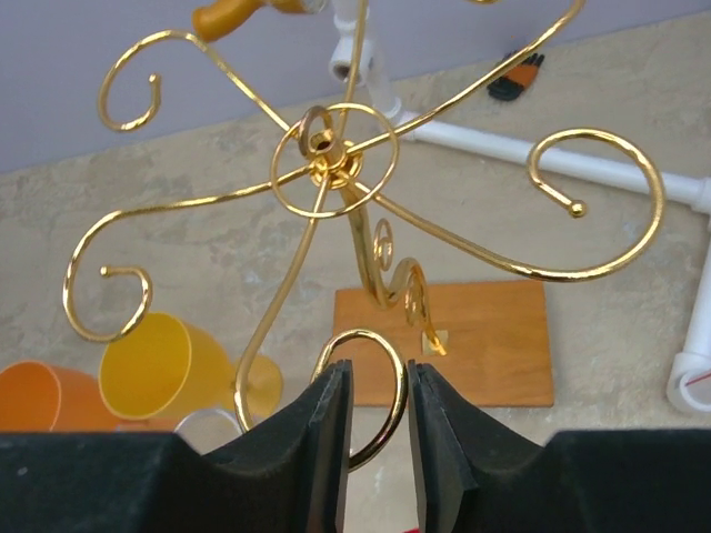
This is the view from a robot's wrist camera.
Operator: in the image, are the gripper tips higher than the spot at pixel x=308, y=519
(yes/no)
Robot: Yes
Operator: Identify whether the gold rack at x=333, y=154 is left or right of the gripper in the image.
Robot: Left
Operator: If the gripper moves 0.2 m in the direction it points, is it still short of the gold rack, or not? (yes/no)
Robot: No
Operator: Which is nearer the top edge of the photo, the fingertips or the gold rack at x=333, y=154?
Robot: The gold rack at x=333, y=154
